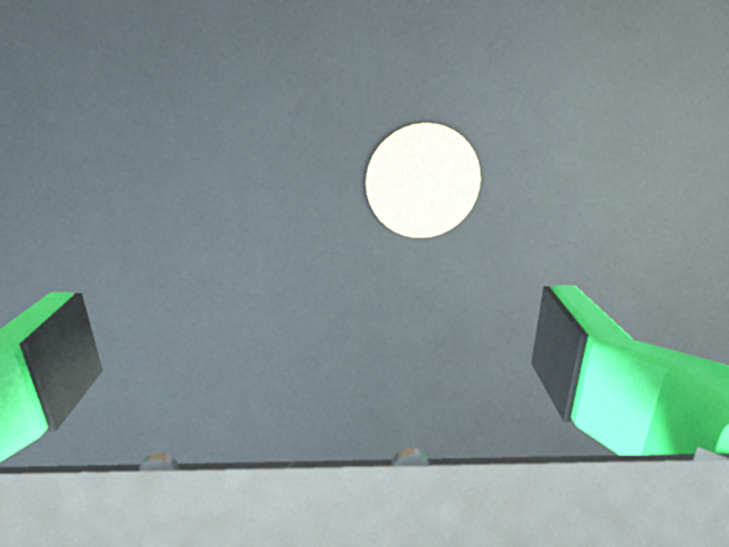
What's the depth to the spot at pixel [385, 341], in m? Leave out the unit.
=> 0.445
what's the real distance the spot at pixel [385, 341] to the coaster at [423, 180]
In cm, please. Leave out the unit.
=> 14.6
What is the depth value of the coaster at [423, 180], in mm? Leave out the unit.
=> 389
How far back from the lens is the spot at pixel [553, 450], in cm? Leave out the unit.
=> 50.3
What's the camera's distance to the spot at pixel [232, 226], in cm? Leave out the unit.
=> 39.8
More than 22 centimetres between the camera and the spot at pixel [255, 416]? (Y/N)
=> Y
